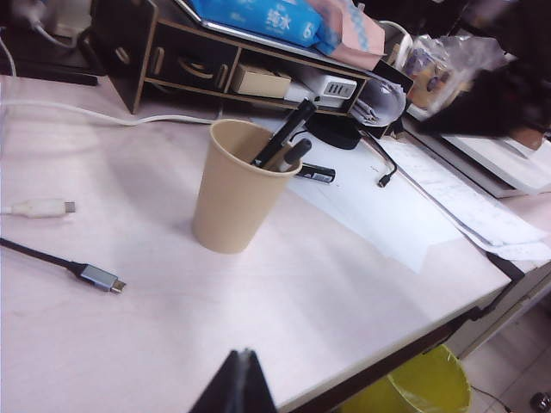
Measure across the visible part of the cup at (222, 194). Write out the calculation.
True span ≈ 10.6 cm
Edges: (194, 235), (267, 130)
Span in pixels = √((267 - 194)² + (235 - 130)²) = 128 px
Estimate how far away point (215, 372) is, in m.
0.24
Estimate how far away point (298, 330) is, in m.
0.29
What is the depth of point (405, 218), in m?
0.52
